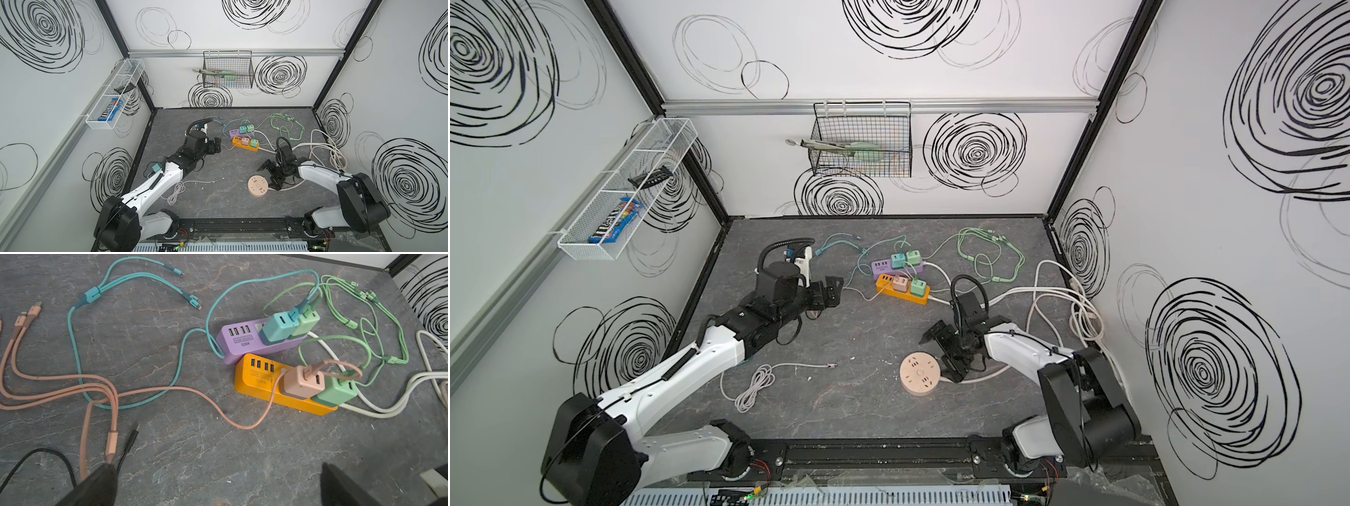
Operator: Looking at the image, is the orange power strip at (260, 382) situated on the gripper's left or right?
Robot: Right.
Operator: Measure how far the purple power strip at (242, 338) is from the gripper's fingertips. Round it.
Robot: Approximately 10 inches.
Operator: Would a 3 inches advance of the TCP along its approach vector fall short of the orange power strip at (260, 382)?
Robot: Yep.
